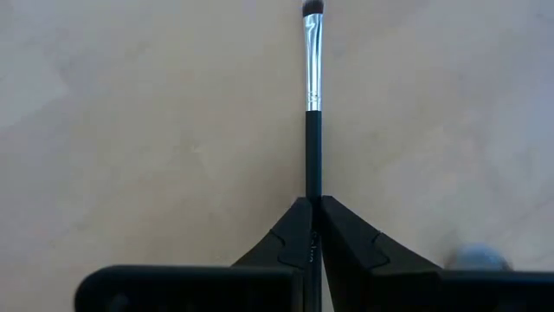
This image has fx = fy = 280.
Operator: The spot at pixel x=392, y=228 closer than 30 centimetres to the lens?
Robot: yes
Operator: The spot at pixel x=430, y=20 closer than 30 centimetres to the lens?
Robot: yes
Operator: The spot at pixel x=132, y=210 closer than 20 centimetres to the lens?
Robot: yes
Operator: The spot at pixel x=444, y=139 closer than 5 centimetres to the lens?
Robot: no
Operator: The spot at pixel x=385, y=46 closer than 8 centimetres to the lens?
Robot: no
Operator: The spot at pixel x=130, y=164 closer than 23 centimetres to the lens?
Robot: yes
